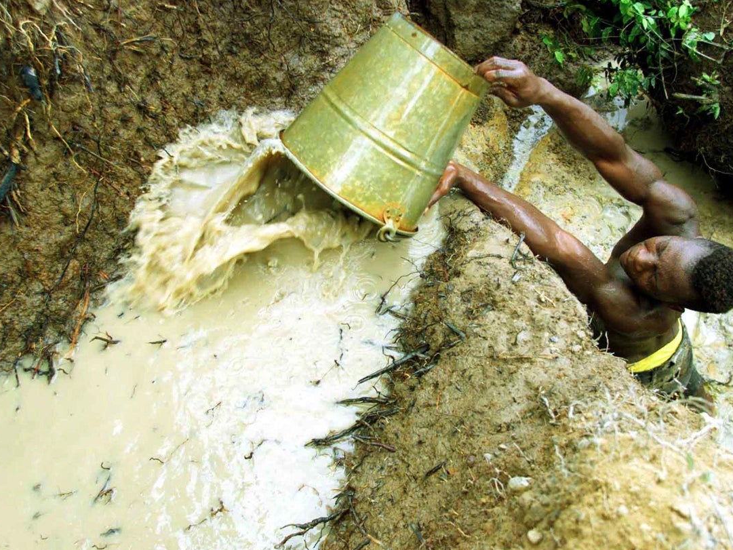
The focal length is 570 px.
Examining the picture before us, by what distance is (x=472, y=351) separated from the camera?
2.50 meters

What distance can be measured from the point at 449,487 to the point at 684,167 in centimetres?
285

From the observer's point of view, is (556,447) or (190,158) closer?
(556,447)

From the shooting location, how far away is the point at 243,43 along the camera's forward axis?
291cm

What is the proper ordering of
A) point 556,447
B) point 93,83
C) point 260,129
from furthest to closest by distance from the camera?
point 260,129 > point 93,83 > point 556,447

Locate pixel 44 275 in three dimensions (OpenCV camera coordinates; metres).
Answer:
(-1.49, 0.00, 2.64)

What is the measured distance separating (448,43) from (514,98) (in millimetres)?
1070

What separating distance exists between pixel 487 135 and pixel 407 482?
228cm

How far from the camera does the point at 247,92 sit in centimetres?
304

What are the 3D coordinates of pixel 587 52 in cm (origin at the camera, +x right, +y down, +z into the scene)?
(139, -140, 359)

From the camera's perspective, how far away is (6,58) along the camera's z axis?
2.17 m

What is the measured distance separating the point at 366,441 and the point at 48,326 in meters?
1.57

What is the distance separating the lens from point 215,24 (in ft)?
9.15

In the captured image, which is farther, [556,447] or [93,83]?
[93,83]

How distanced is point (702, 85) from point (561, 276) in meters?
1.41

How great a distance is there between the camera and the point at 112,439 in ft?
8.11

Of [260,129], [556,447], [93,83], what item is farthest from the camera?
[260,129]

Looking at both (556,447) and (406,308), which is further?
(406,308)

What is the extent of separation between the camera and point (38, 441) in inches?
96.4

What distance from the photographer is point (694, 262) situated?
96.0 inches

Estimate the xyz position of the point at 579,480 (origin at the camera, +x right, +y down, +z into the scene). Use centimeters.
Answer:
(62, 60, 168)

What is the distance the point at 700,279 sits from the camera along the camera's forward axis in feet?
7.84

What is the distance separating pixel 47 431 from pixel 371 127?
1899 millimetres
